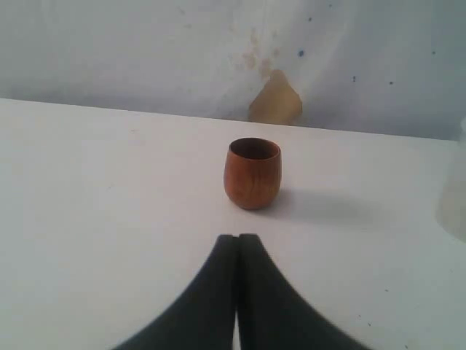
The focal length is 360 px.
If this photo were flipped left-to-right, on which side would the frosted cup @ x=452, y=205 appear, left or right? left
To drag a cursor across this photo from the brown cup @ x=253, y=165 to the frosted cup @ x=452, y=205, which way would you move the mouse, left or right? right
